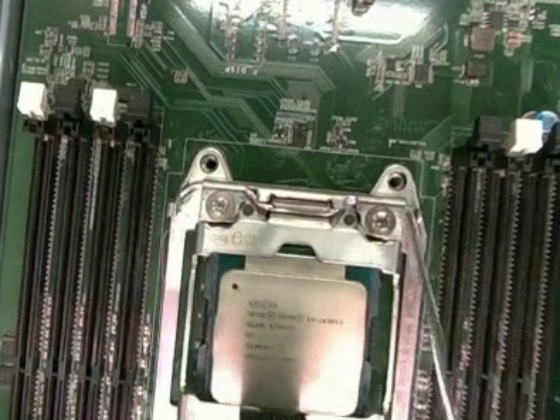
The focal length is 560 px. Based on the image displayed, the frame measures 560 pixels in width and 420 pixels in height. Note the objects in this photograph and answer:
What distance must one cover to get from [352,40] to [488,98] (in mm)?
44

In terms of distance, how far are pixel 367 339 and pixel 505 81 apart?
87 mm

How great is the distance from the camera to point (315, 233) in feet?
0.533

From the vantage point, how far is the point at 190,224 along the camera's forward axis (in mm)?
165

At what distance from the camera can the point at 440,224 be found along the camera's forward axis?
0.559ft

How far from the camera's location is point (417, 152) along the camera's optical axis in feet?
0.559

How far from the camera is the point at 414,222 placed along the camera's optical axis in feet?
0.552

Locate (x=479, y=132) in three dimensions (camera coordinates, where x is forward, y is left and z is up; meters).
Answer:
(0.152, -0.053, 0.020)

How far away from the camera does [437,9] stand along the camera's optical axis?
17.0 cm

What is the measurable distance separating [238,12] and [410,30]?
5.2 cm

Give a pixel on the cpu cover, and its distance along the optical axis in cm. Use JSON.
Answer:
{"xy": [292, 229], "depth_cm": 16.2}

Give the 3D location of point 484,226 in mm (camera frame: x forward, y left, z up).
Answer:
(168, -59, -5)

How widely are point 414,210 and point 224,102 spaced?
0.213 ft

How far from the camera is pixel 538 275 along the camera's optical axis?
0.168 m

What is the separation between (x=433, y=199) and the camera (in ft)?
0.560
